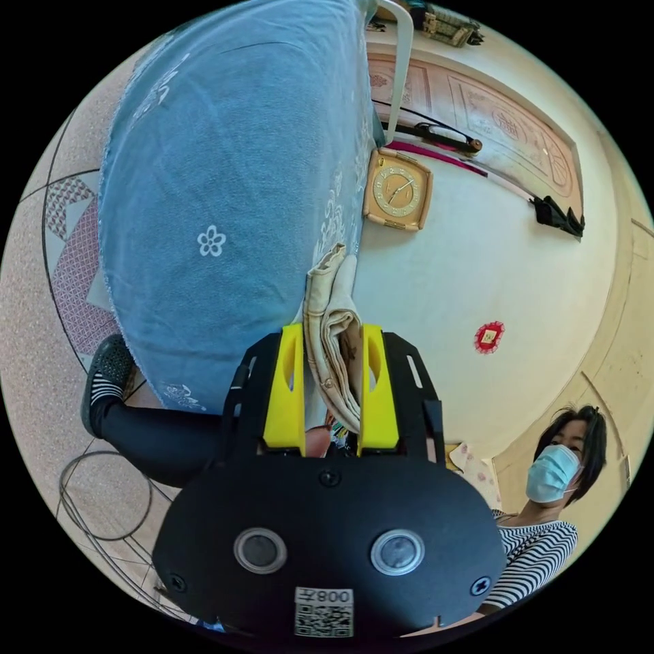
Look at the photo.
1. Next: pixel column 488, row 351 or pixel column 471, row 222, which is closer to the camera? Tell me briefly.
Looks like pixel column 471, row 222.
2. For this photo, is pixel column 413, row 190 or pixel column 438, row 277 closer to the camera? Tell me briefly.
Closer: pixel column 413, row 190
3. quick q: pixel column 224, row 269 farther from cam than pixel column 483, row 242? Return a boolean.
false
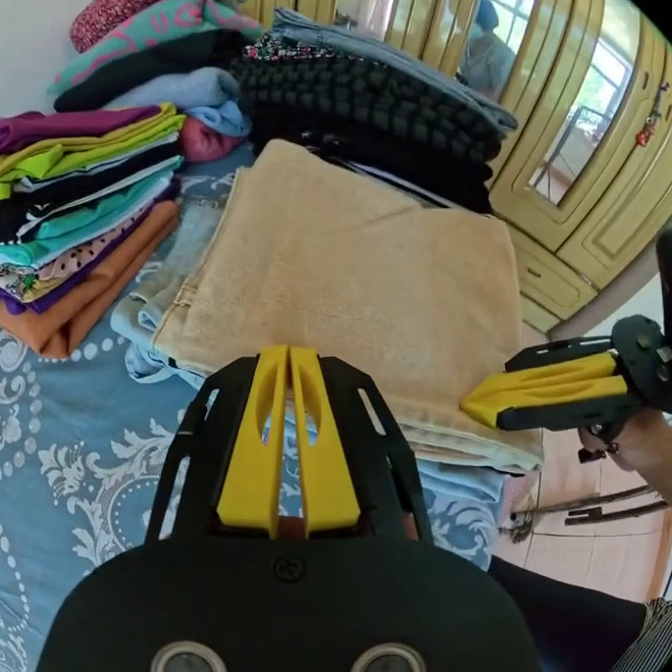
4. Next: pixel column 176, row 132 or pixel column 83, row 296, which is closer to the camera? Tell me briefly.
Looks like pixel column 83, row 296.
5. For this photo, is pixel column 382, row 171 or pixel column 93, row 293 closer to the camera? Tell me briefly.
Closer: pixel column 93, row 293
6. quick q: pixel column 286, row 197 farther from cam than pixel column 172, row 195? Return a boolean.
false
